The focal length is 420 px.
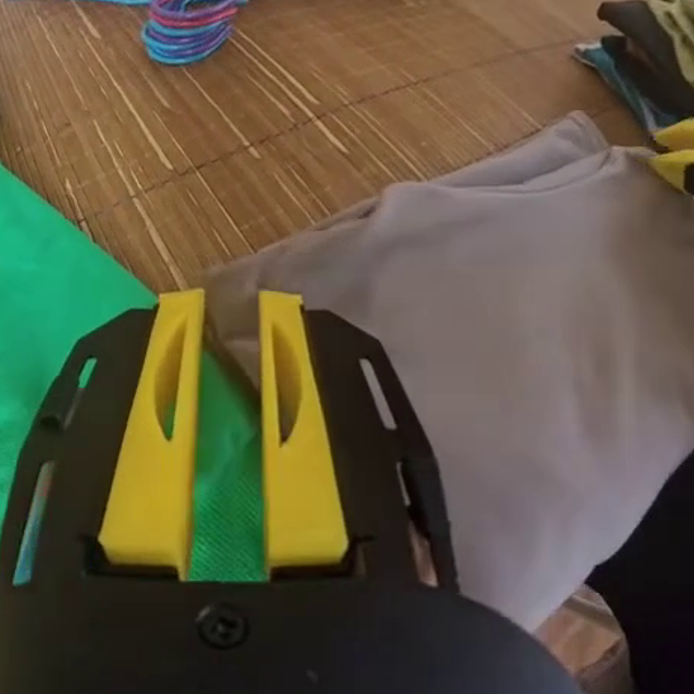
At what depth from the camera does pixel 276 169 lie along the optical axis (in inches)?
10.44

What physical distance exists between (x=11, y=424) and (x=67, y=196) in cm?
16.0

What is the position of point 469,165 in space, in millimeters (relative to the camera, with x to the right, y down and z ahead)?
(92, -125, 287)

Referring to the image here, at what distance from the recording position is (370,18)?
350 mm

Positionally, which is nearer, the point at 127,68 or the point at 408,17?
the point at 127,68

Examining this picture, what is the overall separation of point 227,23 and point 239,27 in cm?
4.3

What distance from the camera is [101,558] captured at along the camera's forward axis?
0.059 m

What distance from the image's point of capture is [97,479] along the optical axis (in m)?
0.066

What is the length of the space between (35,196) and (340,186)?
7.94 inches

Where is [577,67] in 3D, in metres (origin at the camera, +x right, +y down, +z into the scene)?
(0.283, -0.299, 0.396)

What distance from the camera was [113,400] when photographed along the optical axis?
0.259 ft

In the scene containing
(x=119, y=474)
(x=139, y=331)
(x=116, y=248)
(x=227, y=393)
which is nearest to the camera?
(x=119, y=474)

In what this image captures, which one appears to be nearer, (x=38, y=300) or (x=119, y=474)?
(x=119, y=474)

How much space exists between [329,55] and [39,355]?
1.078ft

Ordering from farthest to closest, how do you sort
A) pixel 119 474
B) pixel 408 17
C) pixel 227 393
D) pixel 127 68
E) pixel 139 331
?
1. pixel 408 17
2. pixel 127 68
3. pixel 227 393
4. pixel 139 331
5. pixel 119 474

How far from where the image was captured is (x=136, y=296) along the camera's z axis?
208mm

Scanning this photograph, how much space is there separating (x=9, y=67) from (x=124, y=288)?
0.303 m

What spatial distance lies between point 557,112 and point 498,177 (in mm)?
154

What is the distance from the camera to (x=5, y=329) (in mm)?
173

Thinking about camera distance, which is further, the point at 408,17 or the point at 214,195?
the point at 408,17

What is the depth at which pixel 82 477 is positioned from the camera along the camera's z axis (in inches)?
2.56

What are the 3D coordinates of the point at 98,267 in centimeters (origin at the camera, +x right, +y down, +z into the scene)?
(-13.7, -4.3, 20.8)

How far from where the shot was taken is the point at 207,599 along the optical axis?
0.051 metres
